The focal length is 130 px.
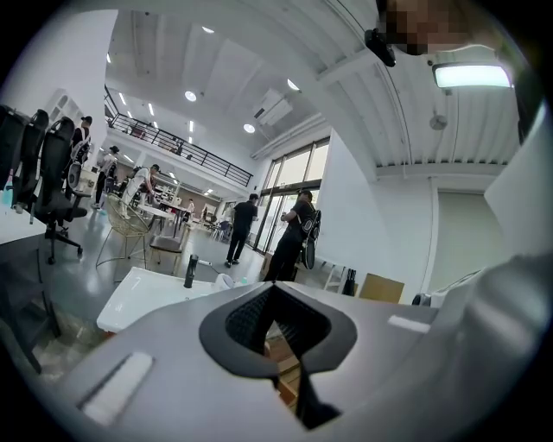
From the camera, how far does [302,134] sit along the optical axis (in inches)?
167.76

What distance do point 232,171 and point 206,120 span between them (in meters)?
2.858

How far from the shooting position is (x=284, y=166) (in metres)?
5.380

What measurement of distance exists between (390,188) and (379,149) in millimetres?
706

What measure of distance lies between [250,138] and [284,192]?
3700mm

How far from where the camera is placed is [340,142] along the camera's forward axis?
9.674ft

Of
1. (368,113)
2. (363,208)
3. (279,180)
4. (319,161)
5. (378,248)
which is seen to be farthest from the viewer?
(279,180)

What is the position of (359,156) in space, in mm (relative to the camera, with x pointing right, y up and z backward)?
(1332, 925, -1644)

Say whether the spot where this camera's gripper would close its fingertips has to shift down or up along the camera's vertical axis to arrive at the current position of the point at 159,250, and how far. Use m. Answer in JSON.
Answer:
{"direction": "down", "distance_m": 0.255}

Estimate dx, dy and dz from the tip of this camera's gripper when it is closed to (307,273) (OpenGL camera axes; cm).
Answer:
(71.0, -106.8, -235.5)

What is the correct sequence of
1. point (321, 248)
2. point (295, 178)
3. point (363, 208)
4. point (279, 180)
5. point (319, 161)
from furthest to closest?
point (279, 180), point (295, 178), point (319, 161), point (321, 248), point (363, 208)

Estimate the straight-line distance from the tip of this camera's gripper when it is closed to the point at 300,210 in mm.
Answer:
1886

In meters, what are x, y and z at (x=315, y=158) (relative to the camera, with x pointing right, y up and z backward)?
(1.473, 1.985, -4.004)

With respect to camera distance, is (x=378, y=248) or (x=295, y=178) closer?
(x=378, y=248)

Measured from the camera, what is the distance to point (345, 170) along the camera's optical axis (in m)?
2.643

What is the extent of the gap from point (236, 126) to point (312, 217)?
5.978 m

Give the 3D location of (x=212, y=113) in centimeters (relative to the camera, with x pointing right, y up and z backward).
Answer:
(-271.2, 478.2, -471.4)

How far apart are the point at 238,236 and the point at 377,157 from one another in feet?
9.984

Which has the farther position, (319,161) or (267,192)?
(267,192)

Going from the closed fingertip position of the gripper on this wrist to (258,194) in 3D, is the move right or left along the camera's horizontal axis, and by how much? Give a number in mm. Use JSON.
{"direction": "left", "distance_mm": 594}

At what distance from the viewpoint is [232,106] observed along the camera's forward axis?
4.344 metres

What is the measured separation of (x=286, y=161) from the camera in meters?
5.389

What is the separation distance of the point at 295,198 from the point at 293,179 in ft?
2.819

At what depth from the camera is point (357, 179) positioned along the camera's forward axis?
2.354 metres

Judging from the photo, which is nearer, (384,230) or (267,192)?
(384,230)

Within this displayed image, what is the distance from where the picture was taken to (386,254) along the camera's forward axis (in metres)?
1.609

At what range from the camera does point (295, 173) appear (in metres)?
4.622
